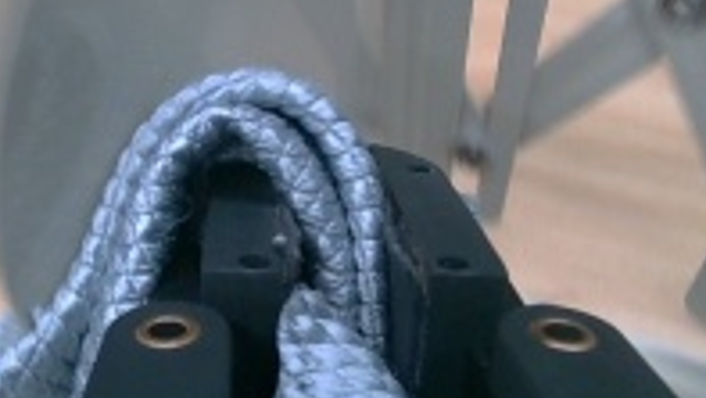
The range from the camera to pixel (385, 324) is 9.1 centimetres.
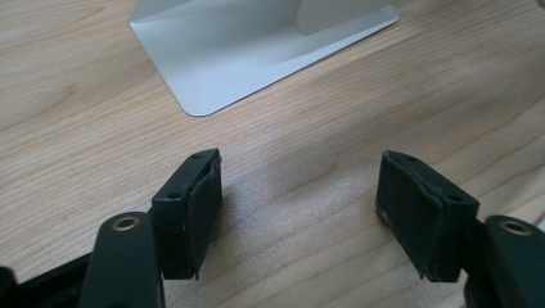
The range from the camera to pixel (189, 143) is 12.1 centimetres.
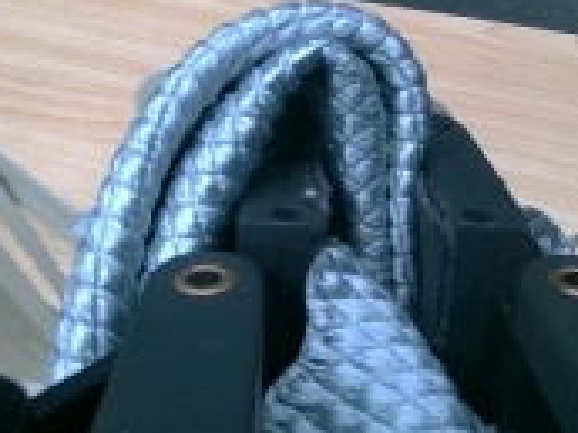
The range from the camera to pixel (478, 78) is 33.5 centimetres.
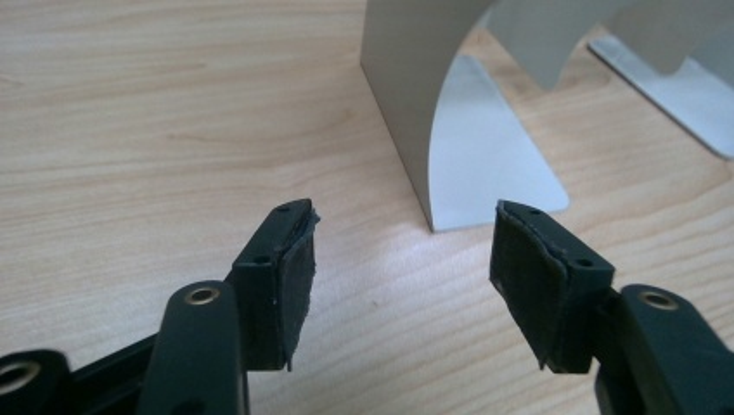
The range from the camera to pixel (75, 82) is 20.4 centimetres.
